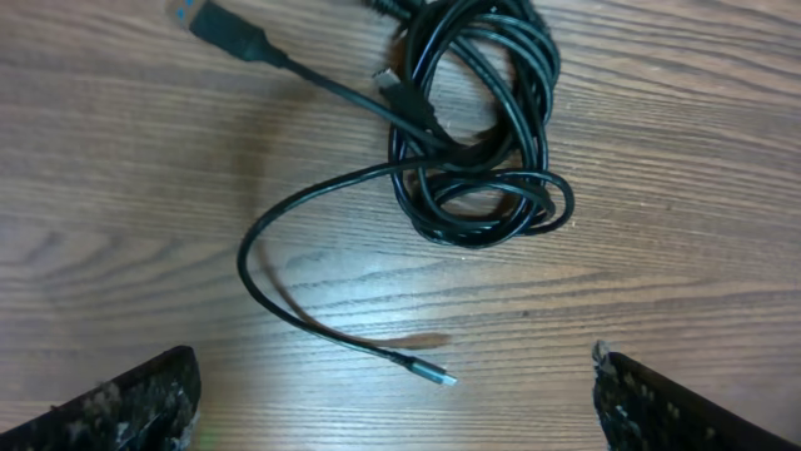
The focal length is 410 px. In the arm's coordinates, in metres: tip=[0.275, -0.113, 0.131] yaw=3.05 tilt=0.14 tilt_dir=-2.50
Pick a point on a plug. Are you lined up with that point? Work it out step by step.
Plug: pixel (204, 26)
Spot straight below the gripper: (374, 196)
Error right in the picture ~ -0.077 m
Error up in the picture ~ 0.083 m
Picture right, in the arm's axes = (cos(yaw), sin(yaw)) = (cos(3.05), sin(3.05)) = (-0.996, 0.091)
Picture up, in the arm's axes = (-sin(yaw), cos(yaw)) = (-0.091, -0.996)
Move = error right * picture right + error up * picture up = -0.077 * (-0.996, 0.091) + 0.083 * (-0.091, -0.996) = (0.069, -0.090) m
Goal = tip + move = (0.275, -0.113) + (0.069, -0.090) = (0.344, -0.203) m
Distance to move = sqrt(0.069**2 + (-0.090)**2) = 0.113 m
Lined up (within 0.02 m)? 0.113 >= 0.02, so no
